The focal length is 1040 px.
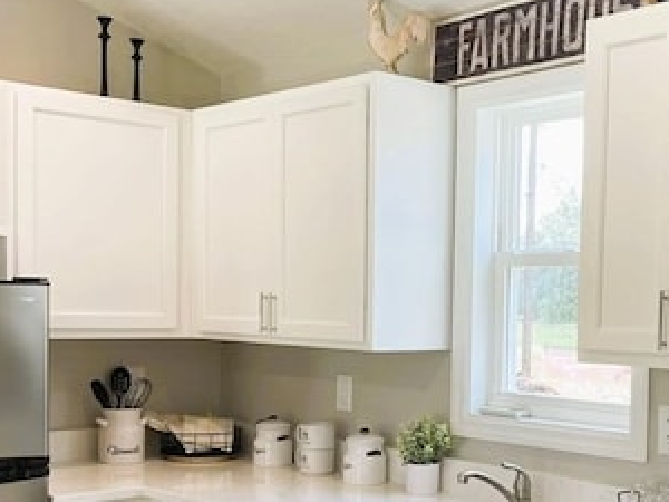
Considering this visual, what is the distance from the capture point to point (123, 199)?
3608 mm

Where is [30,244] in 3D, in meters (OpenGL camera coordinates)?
(-0.94, 0.01, -3.39)

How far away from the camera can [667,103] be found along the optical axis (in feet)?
7.30

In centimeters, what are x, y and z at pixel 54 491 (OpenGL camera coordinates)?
(-82, -71, -314)

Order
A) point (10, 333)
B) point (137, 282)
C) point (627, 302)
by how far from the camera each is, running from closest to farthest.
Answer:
point (627, 302), point (10, 333), point (137, 282)

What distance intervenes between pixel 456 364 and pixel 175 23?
1.64 m

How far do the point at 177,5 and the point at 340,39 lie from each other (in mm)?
583

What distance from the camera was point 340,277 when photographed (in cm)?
313

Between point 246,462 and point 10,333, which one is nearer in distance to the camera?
point 10,333

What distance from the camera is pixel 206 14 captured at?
3.73 metres

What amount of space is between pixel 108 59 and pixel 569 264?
1.90m

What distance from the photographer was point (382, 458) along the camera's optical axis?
3.29 m

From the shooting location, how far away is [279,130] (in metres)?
3.37

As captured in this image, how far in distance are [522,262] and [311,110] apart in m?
0.80

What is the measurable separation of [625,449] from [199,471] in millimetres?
1544

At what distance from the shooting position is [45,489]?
9.99ft

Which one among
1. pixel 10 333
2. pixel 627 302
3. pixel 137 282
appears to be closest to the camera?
pixel 627 302

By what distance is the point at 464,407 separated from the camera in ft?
10.2

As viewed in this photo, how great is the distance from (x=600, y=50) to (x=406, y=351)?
1.14 m

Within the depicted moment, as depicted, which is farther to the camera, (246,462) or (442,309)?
(246,462)

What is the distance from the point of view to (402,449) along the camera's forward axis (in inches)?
125

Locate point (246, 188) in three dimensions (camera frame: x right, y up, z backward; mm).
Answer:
(-281, 198, -3499)

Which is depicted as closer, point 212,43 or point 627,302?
point 627,302
